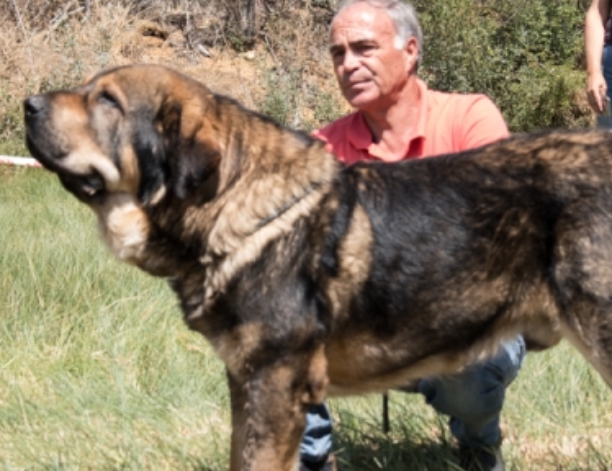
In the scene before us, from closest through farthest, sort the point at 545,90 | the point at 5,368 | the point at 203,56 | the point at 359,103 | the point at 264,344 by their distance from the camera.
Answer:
the point at 264,344
the point at 359,103
the point at 5,368
the point at 545,90
the point at 203,56

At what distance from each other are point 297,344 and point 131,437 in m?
1.30

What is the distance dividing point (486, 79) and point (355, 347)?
10.3 m

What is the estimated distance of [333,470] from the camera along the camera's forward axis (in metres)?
4.40

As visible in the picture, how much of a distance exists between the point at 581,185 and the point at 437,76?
10333 mm

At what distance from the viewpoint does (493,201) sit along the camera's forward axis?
3.65 meters

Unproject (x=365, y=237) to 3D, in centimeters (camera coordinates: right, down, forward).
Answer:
(19, 1, 364)

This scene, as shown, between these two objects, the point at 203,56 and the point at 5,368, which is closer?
the point at 5,368

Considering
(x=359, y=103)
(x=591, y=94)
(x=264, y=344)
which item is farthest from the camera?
(x=591, y=94)

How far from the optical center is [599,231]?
3.52 meters

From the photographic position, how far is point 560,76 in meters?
13.5

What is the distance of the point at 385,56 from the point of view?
4.36 m

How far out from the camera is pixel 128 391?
5101 millimetres

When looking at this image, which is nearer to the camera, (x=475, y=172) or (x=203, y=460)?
(x=475, y=172)

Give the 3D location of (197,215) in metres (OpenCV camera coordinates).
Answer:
(-0.33, -0.06, 3.58)

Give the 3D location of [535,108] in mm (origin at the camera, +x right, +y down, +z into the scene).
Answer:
(2709, -1494, 13612)

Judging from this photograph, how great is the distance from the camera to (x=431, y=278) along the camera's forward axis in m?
3.64

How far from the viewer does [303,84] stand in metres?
15.1

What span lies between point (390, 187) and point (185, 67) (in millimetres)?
13023

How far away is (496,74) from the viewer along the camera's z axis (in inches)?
536

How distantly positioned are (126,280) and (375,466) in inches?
108

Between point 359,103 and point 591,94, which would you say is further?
point 591,94

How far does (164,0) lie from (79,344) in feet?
39.1
